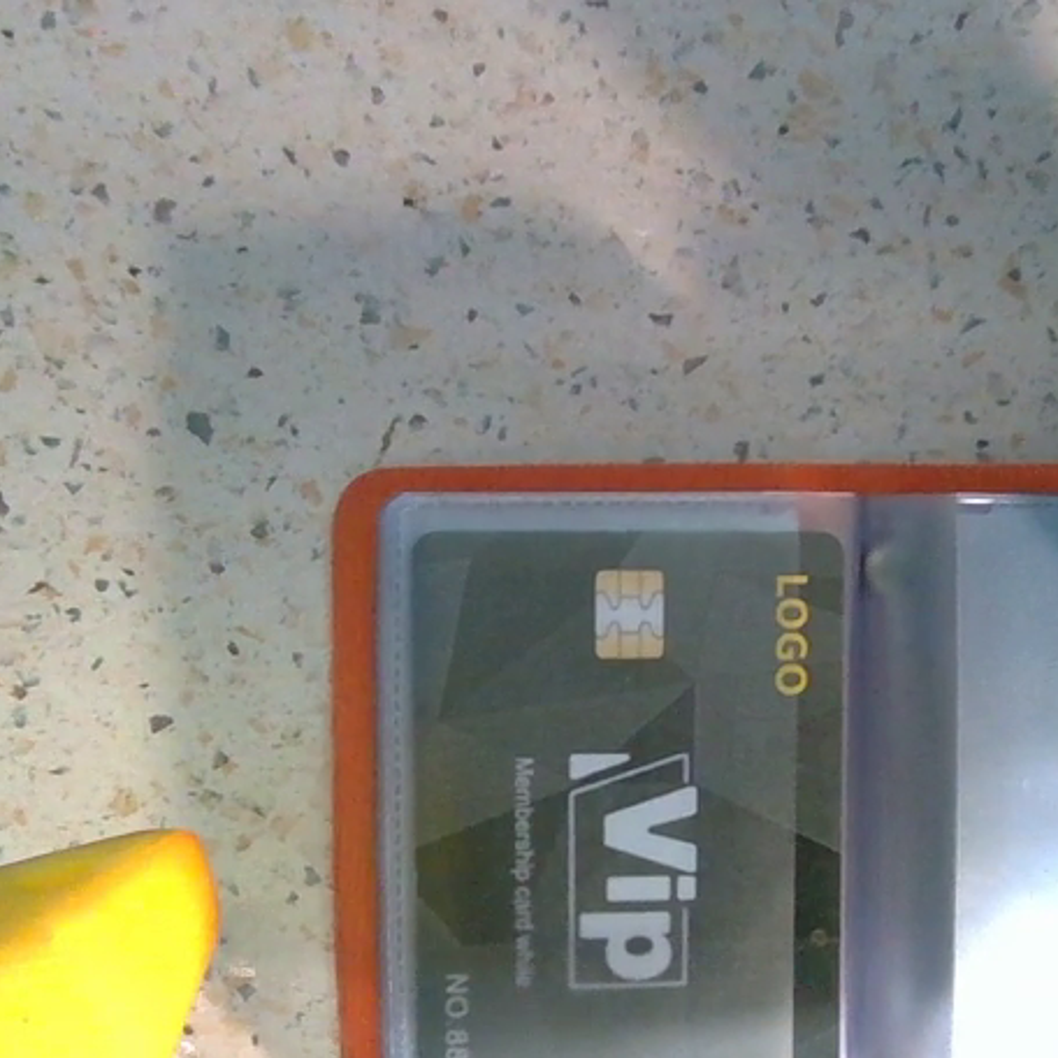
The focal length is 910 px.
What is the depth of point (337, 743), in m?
0.122
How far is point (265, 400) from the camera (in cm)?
12.1
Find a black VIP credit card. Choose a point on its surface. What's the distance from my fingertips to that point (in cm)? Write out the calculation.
Where the fingertips would meet: pixel (657, 887), depth ≈ 9.3 cm
Black VIP credit card: pixel (622, 720), depth ≈ 11.7 cm
Ahead = object depth - fingertip depth = 11.7 - 9.3 = 2.4 cm
Right of the fingertips ≈ -0.4 cm
Down from the fingertips ≈ -1.3 cm
Straight-line distance = √(ahead² + right² + down²) = √(2.4² + (-0.4)² + (-1.3)²) = 2.8 cm
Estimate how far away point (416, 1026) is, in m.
0.117
